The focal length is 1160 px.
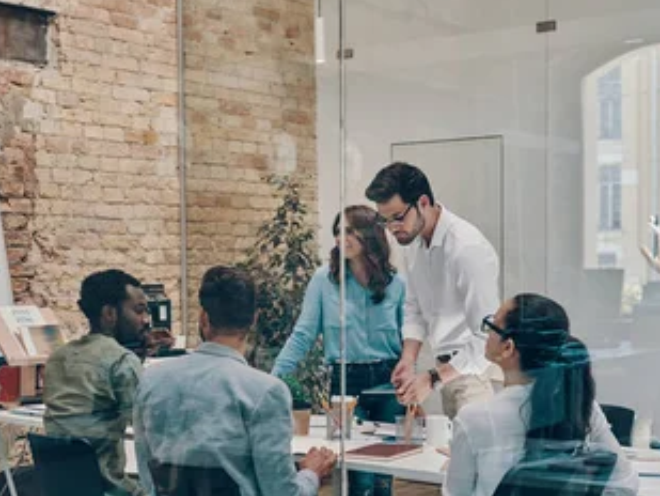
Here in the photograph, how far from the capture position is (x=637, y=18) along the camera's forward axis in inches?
99.5

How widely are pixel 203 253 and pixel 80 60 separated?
2.65ft

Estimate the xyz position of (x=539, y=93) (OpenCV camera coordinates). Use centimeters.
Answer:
(47, -35, 262)

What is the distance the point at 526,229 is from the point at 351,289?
55 centimetres

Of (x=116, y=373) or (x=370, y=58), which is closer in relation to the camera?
(x=370, y=58)

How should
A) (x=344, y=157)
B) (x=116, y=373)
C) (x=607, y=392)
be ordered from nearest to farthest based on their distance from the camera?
(x=607, y=392), (x=344, y=157), (x=116, y=373)

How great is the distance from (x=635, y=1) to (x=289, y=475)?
1500mm

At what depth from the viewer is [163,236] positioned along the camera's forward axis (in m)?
3.43

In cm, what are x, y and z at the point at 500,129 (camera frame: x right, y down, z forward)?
(39, -27, 264)

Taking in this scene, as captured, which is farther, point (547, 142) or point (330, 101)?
point (330, 101)

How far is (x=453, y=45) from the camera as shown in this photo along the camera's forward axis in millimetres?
2785

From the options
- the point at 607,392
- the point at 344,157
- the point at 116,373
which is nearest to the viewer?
the point at 607,392

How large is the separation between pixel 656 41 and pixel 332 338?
1.11 metres

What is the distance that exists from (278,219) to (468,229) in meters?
0.65

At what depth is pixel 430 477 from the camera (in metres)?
2.76

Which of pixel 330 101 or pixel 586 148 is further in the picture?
pixel 330 101

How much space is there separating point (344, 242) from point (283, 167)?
306 mm

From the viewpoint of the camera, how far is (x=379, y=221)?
2.90m

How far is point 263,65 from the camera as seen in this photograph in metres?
3.24

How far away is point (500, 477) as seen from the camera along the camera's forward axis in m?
2.69

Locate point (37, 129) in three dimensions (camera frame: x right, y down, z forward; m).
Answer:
(-0.93, -0.37, 3.70)

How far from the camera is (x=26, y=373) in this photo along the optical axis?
3.79 metres

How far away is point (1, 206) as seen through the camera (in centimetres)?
380
